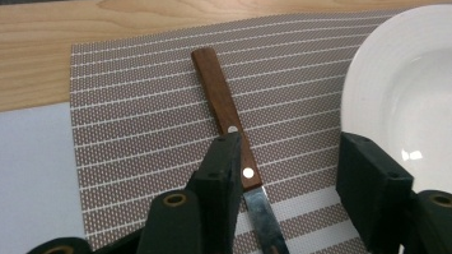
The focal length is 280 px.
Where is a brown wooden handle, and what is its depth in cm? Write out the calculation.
Pixel: (222, 106)
Edge pixels: (200, 49), (253, 187)
Span in pixels = √((253 - 200)² + (187 - 49)²) = 148 px
Physical span ≈ 9.8 cm
Distance from the camera = focal length × physical span / span in pixels = 280 × 9.8 / 148 = 18.5 cm
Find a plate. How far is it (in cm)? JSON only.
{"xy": [451, 106], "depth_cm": 20.5}
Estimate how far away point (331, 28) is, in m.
0.232
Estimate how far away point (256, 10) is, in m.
0.241
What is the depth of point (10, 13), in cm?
20.8
